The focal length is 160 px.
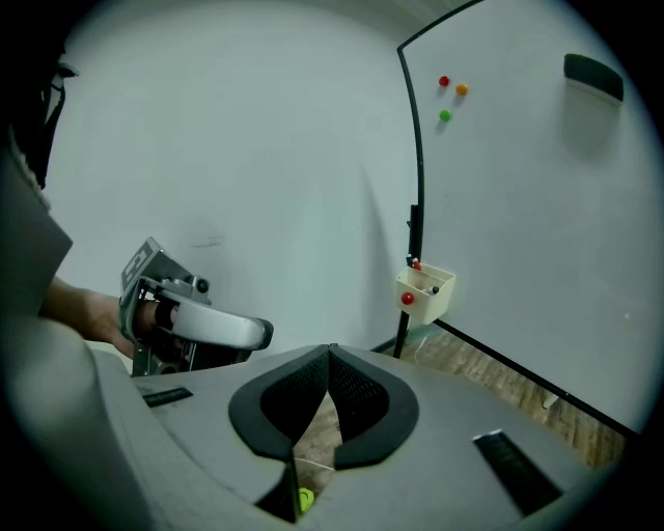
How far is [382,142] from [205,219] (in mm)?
944

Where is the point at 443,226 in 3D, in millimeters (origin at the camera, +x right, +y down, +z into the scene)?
(269, -92, 332)

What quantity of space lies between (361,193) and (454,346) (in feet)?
4.867

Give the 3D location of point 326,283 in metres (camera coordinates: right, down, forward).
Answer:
(-0.035, 0.098, 0.794)

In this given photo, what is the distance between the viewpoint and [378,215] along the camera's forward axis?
2.714 ft

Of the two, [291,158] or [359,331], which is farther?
[359,331]

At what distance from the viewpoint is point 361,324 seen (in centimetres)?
98.6

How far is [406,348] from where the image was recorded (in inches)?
46.20

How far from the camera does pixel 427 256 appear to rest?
1.280 feet

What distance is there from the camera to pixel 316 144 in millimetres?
598

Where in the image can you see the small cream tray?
(425, 288)

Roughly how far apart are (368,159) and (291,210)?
1.614 feet

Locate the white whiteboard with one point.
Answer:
[519, 206]

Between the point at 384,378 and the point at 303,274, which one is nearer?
the point at 384,378

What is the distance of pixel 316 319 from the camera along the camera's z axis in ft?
2.706

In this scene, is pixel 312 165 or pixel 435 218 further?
pixel 312 165

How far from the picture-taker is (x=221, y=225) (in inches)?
20.78

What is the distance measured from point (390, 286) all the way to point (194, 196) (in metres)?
1.147

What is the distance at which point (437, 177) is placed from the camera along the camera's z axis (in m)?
0.315
